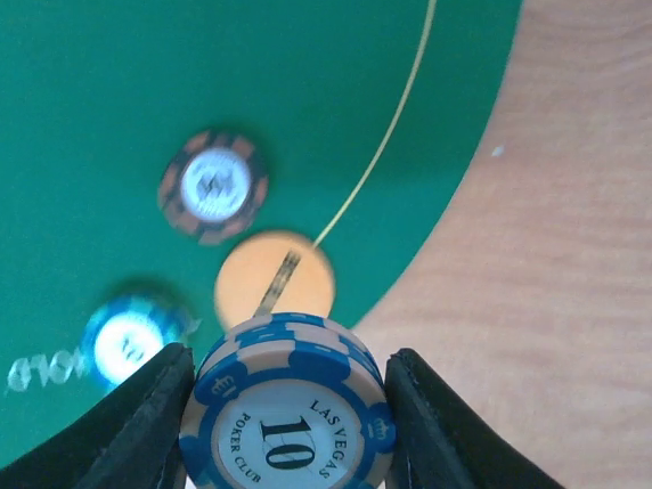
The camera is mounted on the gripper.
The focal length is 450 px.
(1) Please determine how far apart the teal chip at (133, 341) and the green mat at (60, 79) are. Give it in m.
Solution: 0.112 m
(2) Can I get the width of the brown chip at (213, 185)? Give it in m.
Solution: 0.039 m
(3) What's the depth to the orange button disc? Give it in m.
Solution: 0.185 m
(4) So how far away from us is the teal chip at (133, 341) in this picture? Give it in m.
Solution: 0.177 m
